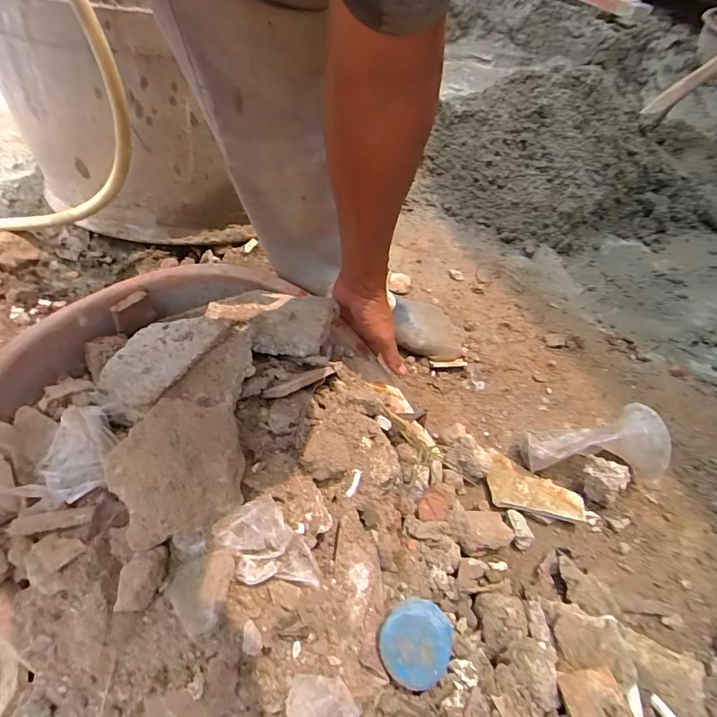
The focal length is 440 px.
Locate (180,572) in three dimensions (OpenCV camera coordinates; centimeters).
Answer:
(-14.0, 16.8, 34.5)

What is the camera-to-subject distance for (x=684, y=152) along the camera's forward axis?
1.18 metres

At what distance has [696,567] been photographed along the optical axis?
1.536ft

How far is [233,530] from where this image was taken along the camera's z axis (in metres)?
0.34

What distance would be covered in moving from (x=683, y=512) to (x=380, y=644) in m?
0.41

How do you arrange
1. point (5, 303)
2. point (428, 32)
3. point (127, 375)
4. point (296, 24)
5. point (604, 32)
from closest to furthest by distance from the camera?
point (428, 32)
point (296, 24)
point (127, 375)
point (5, 303)
point (604, 32)

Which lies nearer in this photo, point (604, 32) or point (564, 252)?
point (564, 252)

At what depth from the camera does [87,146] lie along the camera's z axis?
64.8cm

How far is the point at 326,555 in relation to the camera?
410 mm

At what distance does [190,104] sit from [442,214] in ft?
1.82

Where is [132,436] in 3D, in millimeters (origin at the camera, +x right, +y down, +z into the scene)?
(-189, 65, 367)

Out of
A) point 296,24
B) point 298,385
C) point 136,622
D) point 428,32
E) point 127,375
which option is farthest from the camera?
point 298,385

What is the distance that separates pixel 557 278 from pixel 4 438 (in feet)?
2.99

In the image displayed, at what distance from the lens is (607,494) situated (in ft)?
1.62

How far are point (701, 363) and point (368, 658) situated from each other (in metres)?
0.82

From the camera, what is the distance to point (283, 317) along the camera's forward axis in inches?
20.03

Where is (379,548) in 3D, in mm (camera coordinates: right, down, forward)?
(20, 177, 409)

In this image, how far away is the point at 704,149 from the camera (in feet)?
3.96

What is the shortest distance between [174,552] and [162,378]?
151mm

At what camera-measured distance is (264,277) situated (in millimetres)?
574

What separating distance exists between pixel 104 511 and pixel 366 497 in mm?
240

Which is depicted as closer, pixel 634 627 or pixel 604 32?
pixel 634 627

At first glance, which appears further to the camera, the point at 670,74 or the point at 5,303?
the point at 670,74
